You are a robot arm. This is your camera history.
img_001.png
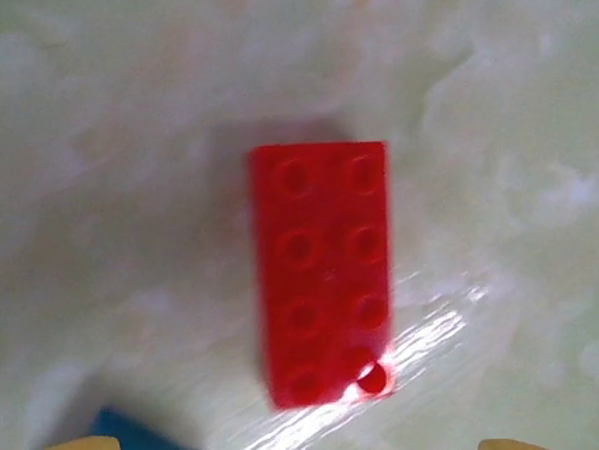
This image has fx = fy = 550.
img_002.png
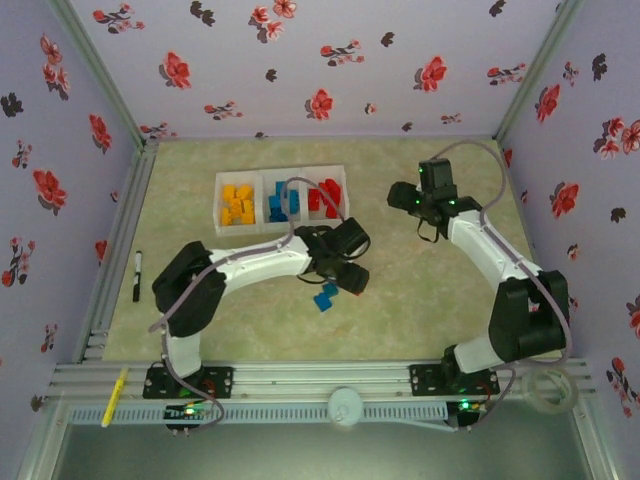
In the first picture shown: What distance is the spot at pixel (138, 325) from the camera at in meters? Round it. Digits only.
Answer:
0.14
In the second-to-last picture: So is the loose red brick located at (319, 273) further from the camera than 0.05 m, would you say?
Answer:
Yes
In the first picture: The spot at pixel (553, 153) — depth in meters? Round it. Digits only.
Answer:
0.16
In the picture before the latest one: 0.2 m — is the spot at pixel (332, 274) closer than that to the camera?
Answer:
Yes
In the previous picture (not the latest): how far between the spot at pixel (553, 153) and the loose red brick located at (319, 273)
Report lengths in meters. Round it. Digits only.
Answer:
0.08
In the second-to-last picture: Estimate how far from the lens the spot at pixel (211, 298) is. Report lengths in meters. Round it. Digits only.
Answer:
0.14
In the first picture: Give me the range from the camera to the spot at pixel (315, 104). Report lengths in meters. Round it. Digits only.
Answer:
0.15
